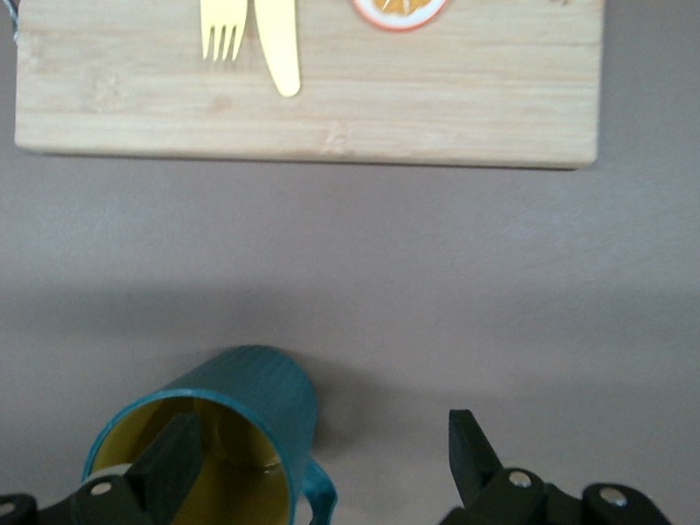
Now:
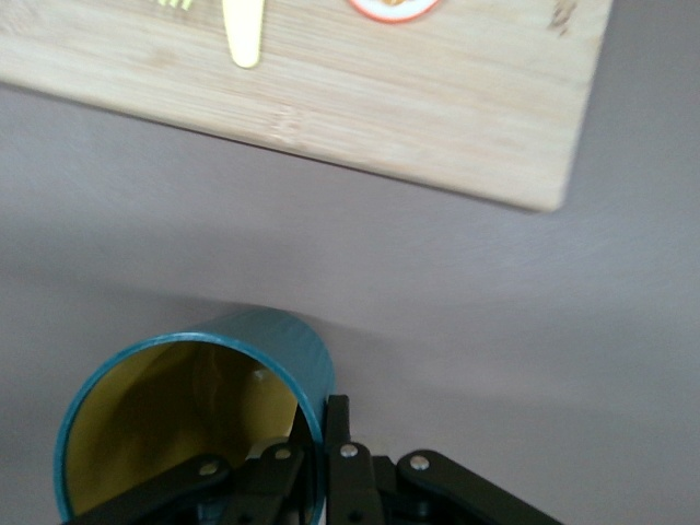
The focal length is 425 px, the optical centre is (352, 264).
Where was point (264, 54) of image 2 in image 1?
[304, 81]
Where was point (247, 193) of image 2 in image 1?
[309, 204]
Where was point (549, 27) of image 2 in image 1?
[551, 1]
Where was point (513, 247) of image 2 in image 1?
[559, 206]
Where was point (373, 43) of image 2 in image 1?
[396, 51]
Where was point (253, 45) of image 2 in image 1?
[294, 76]
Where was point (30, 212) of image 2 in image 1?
[131, 256]
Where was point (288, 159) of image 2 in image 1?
[339, 167]
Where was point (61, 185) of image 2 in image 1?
[153, 228]
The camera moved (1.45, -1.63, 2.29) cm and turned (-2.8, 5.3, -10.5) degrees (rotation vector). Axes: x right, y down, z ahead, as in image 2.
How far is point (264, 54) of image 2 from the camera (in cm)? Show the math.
Match in image 1: (304, 81)
Lens distortion: small
With the camera's turn undone = (304, 81) rotated by (2.8, -5.3, 10.5) degrees = (300, 44)
Shift in x = 300 - 264 = 36 px
Pixels from centre = 300 - 352 = -52 px
Depth = (focal length * move right - pixels from centre * move ahead) / shift = (425 * 1.45 - (-52) * 2.29) / 36 = (616.25 - (-119.08)) / 36 = 735.33 / 36 = 20.4 cm
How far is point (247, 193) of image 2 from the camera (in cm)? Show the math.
Match in image 1: (309, 204)
Lens distortion: small
With the camera's turn undone = (309, 204) rotated by (2.8, -5.3, 10.5) degrees = (282, 171)
Shift in x = 282 - 247 = 35 px
Pixels from centre = 282 - 352 = -70 px
Depth = (focal length * move right - pixels from centre * move ahead) / shift = (425 * 1.45 - (-70) * 2.29) / 35 = (616.25 - (-160.3)) / 35 = 776.55 / 35 = 22.2 cm
